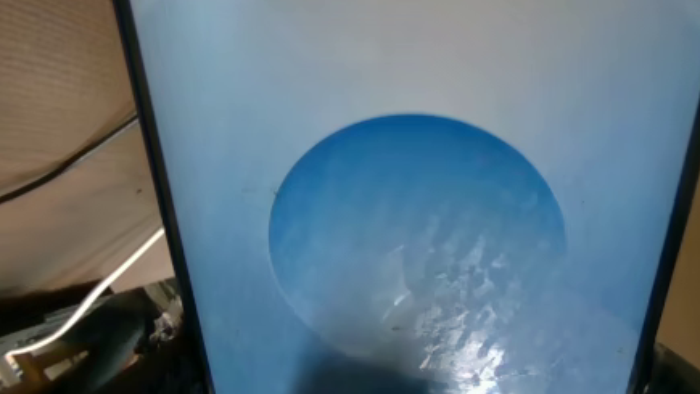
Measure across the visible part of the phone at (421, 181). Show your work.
True span ≈ 7.8 cm
Endpoints: (155, 181), (694, 181)
Apparent span = 694 - 155 = 539 px
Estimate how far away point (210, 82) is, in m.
0.070
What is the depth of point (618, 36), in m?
0.066
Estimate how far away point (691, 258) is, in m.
0.832
